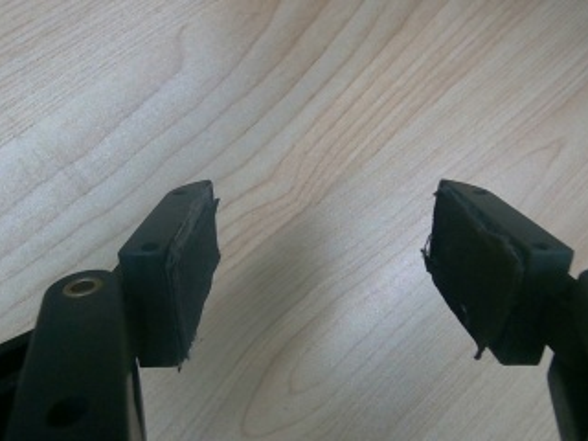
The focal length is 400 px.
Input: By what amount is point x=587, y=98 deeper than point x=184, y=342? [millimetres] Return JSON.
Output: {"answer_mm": 95}
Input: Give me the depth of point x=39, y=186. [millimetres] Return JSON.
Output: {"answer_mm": 139}
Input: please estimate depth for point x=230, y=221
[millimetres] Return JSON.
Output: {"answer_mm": 146}
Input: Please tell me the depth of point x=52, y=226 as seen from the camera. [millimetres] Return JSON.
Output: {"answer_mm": 138}
